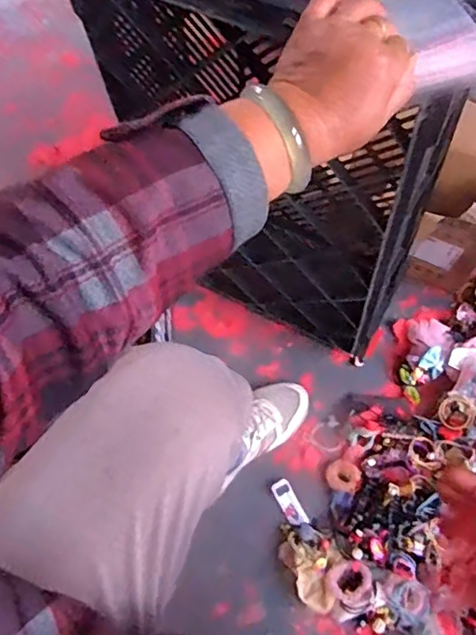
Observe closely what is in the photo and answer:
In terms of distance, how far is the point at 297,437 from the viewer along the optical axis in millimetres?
887

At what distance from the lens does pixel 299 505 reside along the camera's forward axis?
33.07 inches

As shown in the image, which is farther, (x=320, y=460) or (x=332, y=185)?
(x=320, y=460)

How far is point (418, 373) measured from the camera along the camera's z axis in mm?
907

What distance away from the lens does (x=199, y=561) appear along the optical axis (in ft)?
2.725

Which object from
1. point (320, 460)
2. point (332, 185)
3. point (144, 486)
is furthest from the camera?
point (320, 460)

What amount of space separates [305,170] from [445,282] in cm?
68.3

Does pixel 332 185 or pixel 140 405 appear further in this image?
pixel 332 185

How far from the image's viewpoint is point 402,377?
0.913m

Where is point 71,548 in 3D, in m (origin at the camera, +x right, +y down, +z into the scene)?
(-0.119, 0.167, 0.425)

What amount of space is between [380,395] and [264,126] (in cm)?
65.3

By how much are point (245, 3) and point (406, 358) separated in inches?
24.71

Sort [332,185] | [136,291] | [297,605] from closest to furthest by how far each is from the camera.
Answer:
[136,291] < [332,185] < [297,605]

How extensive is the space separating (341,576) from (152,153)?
682mm

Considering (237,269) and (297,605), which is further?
(237,269)

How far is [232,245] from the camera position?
1.165ft

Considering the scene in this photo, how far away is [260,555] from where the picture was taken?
0.814 metres

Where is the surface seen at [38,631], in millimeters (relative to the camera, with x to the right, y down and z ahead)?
(-89, 142, 269)

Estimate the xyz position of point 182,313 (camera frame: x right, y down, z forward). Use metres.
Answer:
(-0.095, -0.008, 0.994)

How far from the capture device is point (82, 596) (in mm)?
428

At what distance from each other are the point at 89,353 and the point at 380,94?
0.777 ft

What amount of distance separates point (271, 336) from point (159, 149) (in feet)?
2.224

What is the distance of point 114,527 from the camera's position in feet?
1.392
